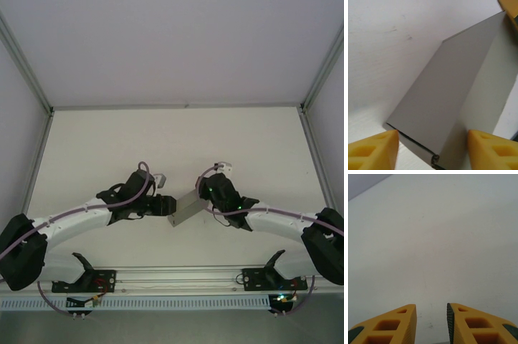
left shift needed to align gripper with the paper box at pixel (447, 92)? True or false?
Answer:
false
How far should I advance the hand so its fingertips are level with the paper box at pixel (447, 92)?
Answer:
Counting only the direction the gripper points, the paper box at pixel (447, 92) is ahead of the jaw tips by 31 millimetres.
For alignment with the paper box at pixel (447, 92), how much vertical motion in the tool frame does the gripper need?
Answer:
The gripper's vertical error to the paper box at pixel (447, 92), expressed in its own frame, is 17 millimetres up.
